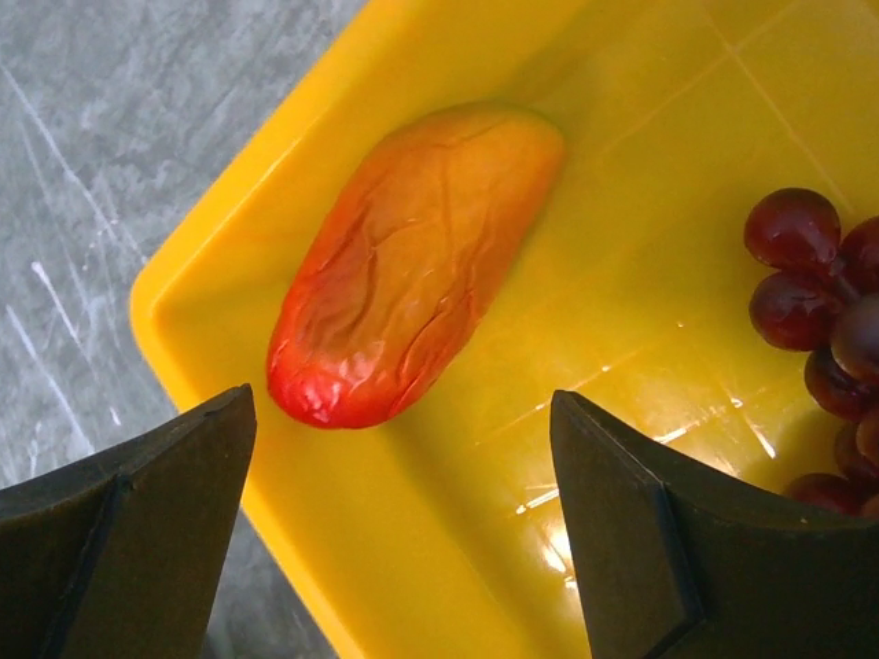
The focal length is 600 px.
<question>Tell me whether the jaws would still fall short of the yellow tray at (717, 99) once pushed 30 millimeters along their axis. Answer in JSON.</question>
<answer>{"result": true}</answer>
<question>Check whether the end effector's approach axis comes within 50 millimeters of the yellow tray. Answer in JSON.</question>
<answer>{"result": false}</answer>
